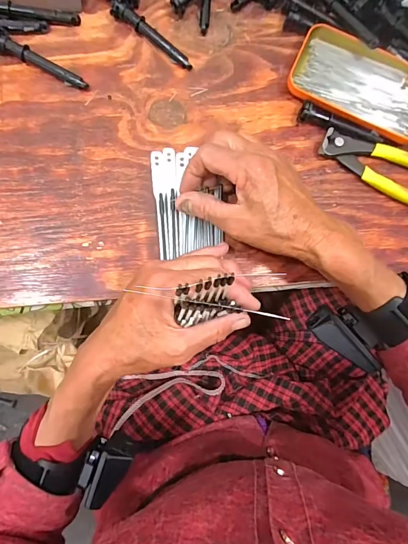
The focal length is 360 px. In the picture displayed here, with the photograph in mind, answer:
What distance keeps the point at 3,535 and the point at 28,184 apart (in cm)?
29.7

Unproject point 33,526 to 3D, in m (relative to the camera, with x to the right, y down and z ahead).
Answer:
(-0.140, 0.209, 0.292)

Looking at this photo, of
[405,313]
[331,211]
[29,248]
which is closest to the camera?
[405,313]

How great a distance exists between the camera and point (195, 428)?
0.47 meters

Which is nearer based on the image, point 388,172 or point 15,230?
point 15,230

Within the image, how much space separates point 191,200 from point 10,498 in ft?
0.94

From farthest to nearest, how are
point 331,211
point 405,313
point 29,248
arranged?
point 331,211
point 29,248
point 405,313

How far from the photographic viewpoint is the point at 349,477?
1.439 feet

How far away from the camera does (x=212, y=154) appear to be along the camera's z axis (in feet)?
1.01

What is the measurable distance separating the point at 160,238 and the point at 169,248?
0.01 metres

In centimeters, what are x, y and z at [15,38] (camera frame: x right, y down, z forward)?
(-18.2, -22.5, 34.5)

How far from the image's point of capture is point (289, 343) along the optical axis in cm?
55.4

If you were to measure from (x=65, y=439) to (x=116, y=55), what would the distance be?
0.36 meters

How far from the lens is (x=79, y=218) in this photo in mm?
346

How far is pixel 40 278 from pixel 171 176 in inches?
6.24

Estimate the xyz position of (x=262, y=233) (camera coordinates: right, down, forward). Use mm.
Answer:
(48, -31, 299)

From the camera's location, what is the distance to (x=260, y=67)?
1.251ft

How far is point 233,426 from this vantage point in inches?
18.10

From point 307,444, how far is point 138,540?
0.953 feet

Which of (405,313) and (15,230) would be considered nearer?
(405,313)

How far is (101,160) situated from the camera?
35.3 cm

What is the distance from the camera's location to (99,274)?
1.119 feet

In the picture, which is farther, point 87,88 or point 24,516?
point 87,88
